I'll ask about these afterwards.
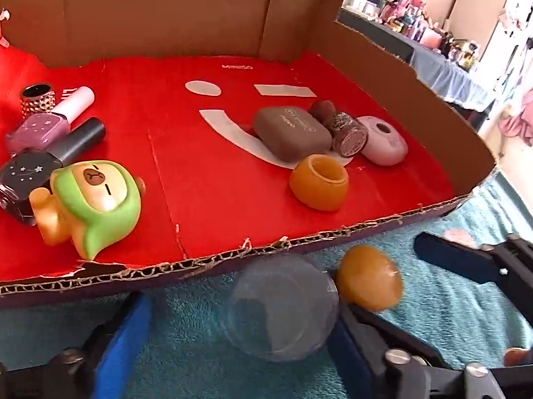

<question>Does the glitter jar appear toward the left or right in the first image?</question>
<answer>right</answer>
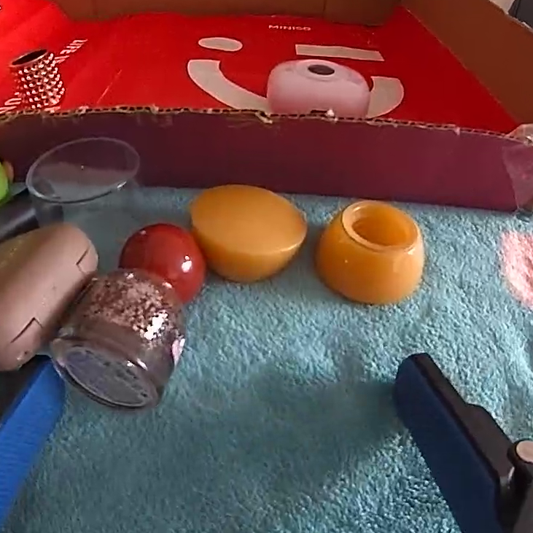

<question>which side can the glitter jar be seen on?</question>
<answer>left</answer>
